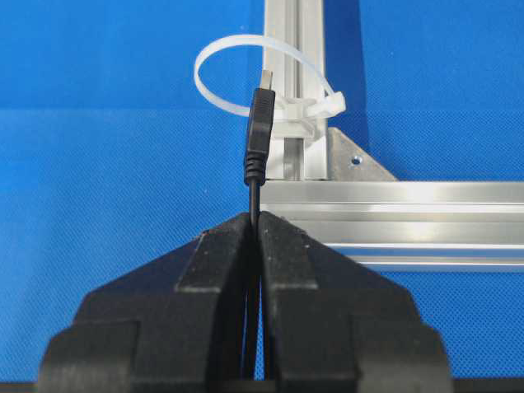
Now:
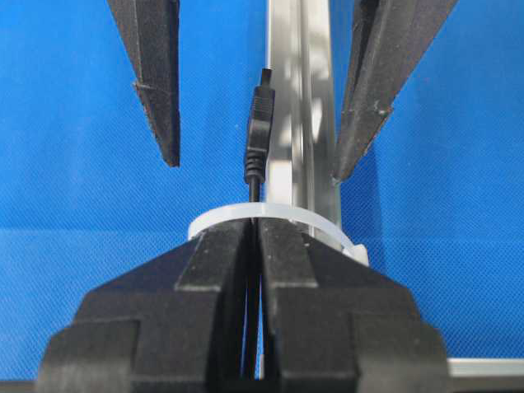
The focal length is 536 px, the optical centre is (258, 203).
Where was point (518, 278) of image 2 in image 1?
[485, 139]
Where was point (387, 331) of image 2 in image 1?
on the gripper
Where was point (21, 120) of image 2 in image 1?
[57, 27]
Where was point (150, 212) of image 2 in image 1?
[167, 94]
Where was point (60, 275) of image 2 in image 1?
[92, 143]
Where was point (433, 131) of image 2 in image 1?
[415, 25]
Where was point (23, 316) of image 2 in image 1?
[62, 173]
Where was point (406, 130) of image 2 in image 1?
[391, 25]
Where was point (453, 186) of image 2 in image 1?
[431, 68]
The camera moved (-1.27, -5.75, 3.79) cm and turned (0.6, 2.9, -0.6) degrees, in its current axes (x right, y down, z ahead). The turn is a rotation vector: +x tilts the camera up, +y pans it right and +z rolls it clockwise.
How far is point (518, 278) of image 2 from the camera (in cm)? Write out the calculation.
Same point in image 1: (485, 139)
Lens distortion: small
Without the rotation = (485, 139) rotated by (-0.6, -2.9, 0.6) degrees = (454, 148)
Shift in y = 148 - 278 = -130 px
Pixels from centre = 148 - 203 = -55 px
Depth = (focal length * move down - pixels from centre * move ahead) / shift = (536 * (-5.75) - (-55) * 3.79) / (-130) = (-3082 - (-208.45)) / (-130) = -2873.55 / (-130) = 22.1 cm
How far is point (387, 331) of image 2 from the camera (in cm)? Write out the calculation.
Same point in image 1: it moves with the camera, so can't triangulate
Depth ≈ 7.2 cm
